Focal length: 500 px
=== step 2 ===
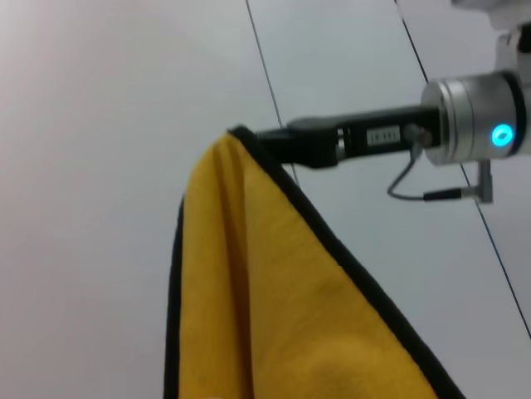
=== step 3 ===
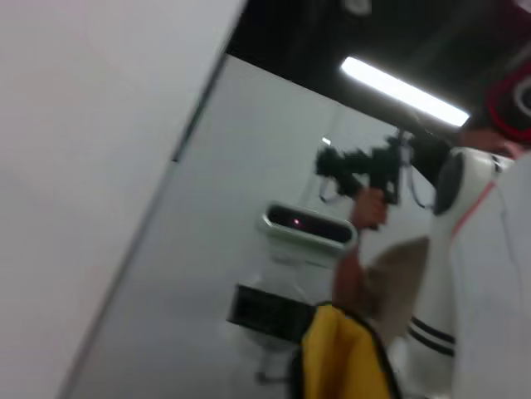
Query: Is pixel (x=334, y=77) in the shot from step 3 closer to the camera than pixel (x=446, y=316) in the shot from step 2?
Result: Nope.
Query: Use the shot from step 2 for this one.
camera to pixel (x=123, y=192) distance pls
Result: 20.6 inches.
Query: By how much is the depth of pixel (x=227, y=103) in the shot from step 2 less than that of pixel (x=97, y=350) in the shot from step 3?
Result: 24.1 inches.
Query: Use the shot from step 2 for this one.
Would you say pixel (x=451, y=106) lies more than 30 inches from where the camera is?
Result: Nope.
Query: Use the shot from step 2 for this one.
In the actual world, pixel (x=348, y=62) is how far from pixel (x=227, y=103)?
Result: 9.3 inches.
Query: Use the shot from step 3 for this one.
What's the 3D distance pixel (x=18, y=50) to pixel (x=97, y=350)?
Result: 29.3 inches.
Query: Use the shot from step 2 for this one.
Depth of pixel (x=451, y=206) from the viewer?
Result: 30.9 inches.
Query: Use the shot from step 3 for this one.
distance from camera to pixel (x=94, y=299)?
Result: 33.2 inches.
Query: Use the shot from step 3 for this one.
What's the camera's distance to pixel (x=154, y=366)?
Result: 49.5 inches.
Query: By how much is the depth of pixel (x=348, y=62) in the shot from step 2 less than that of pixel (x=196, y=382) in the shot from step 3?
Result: 19.2 inches.
